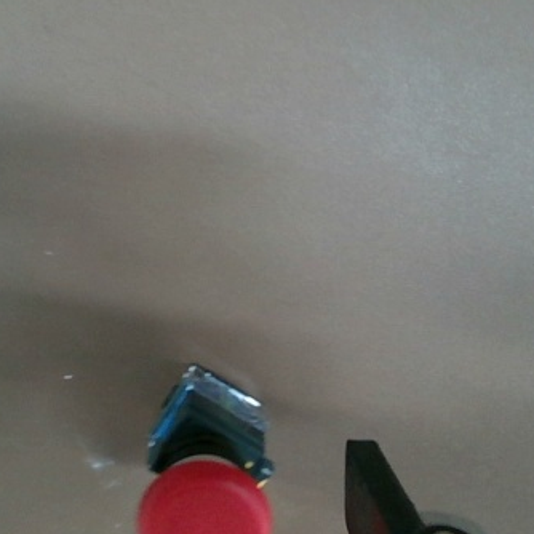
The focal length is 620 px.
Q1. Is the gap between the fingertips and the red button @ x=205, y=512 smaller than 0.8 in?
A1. no

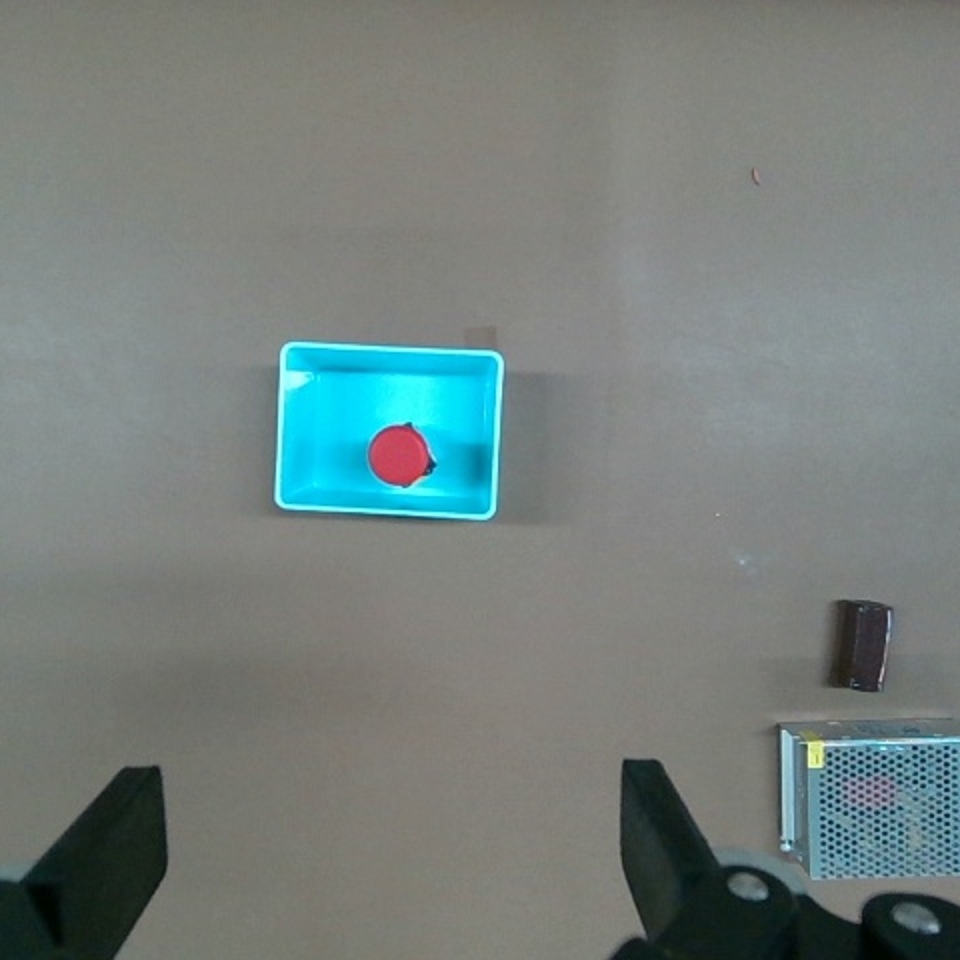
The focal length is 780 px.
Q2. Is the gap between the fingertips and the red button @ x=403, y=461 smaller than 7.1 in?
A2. no

